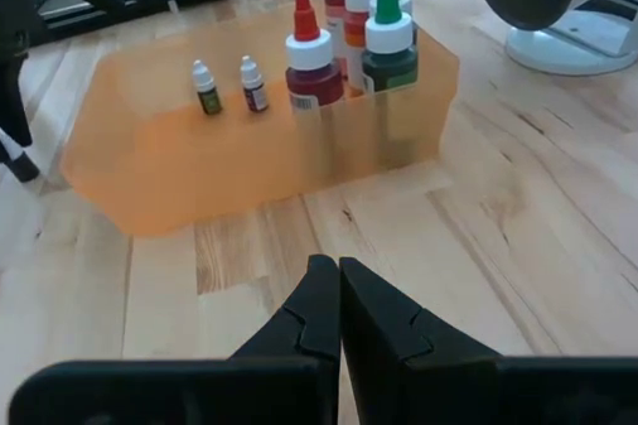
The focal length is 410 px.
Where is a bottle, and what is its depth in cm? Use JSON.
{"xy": [314, 80], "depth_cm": 23.8}
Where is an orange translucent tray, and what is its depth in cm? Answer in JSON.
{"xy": [172, 165], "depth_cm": 24.2}
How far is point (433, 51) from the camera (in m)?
0.27
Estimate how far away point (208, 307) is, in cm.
23.5
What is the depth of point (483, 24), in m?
0.42
